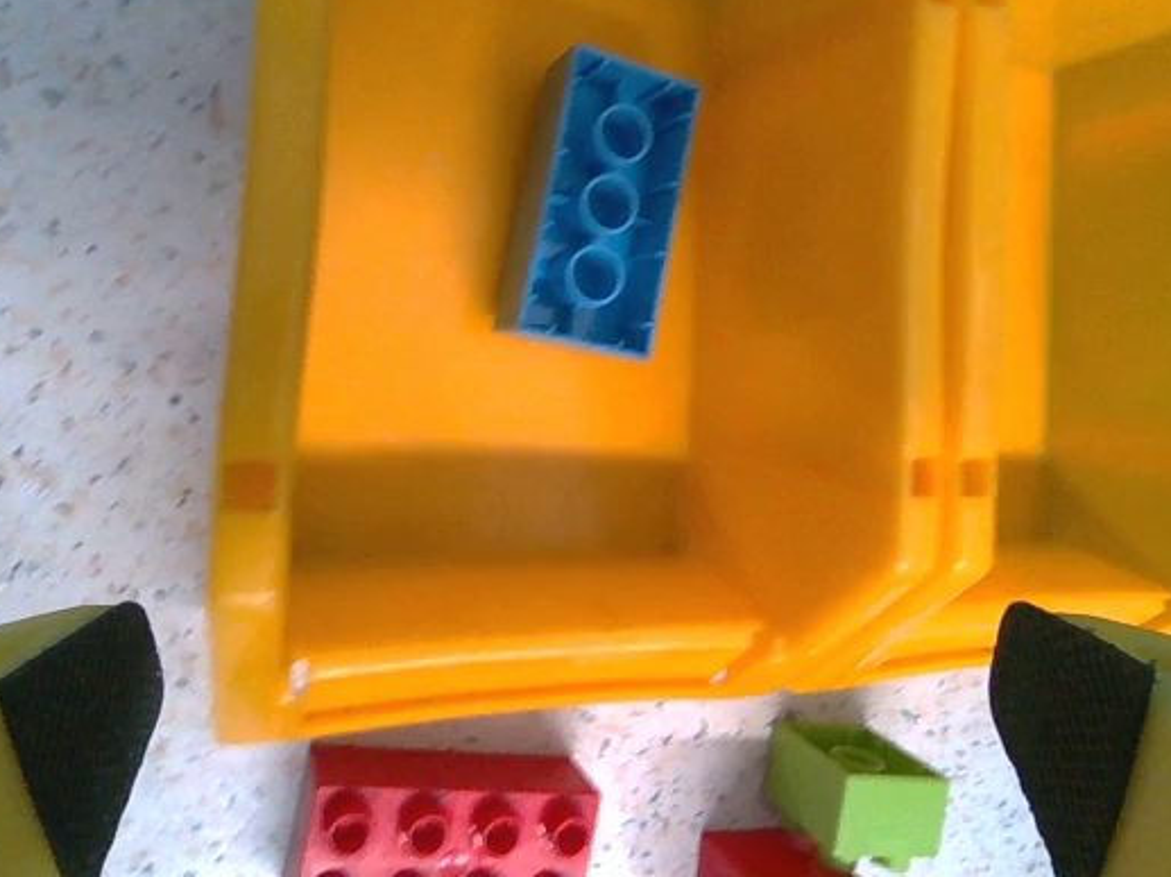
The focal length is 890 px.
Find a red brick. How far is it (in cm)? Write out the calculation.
Pixel: (447, 821)
Opposite edges: (306, 812), (596, 812)
Size in pixels = 596 - 306 = 290 px
True size ~ 6.3 cm
Distance = focal length * true size / size in pixels = 890 * 6.3 / 290 = 19.3 cm
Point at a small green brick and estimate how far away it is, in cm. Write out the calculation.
Pixel: (855, 787)
Opposite edges: (769, 787), (944, 809)
Size in pixels = sqrt((944 - 769)**2 + (809 - 787)**2) = 176 px
True size ~ 4.2 cm
Distance = focal length * true size / size in pixels = 890 * 4.2 / 176 = 21.2 cm
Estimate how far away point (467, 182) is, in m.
0.203
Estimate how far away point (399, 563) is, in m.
0.197
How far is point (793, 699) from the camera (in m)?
0.237
